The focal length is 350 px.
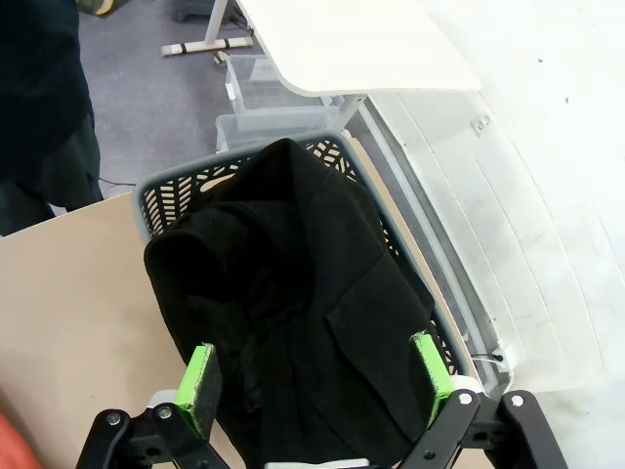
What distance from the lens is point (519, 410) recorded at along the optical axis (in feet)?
0.27

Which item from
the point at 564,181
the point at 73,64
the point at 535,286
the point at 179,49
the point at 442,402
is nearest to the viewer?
the point at 442,402

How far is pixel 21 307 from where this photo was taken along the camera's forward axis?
0.29 metres

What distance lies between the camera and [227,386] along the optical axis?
249 mm

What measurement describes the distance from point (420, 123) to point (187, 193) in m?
1.55

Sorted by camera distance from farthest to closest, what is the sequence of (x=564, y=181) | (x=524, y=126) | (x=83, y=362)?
1. (x=524, y=126)
2. (x=564, y=181)
3. (x=83, y=362)

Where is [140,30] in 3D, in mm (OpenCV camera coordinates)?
(-945, -1126, 1555)

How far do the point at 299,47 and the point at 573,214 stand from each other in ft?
3.81

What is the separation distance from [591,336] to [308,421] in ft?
4.85

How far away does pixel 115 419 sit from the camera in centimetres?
8.3

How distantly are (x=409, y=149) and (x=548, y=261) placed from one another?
2.914 feet

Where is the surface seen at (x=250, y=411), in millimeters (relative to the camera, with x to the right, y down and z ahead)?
(-47, 136, 245)

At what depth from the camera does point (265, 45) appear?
1.858 ft

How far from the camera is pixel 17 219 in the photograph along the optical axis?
1.611 ft

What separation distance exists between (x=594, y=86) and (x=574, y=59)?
0.12 meters

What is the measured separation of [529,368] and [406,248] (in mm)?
1552

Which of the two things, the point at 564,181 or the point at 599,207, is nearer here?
the point at 599,207

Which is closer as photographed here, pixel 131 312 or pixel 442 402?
pixel 442 402

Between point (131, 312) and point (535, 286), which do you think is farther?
point (535, 286)

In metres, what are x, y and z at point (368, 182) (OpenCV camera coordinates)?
(0.058, -0.053, 0.351)

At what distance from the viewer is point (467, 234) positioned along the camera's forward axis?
5.141ft

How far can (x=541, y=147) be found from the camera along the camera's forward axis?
1126mm

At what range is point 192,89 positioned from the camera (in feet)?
5.03
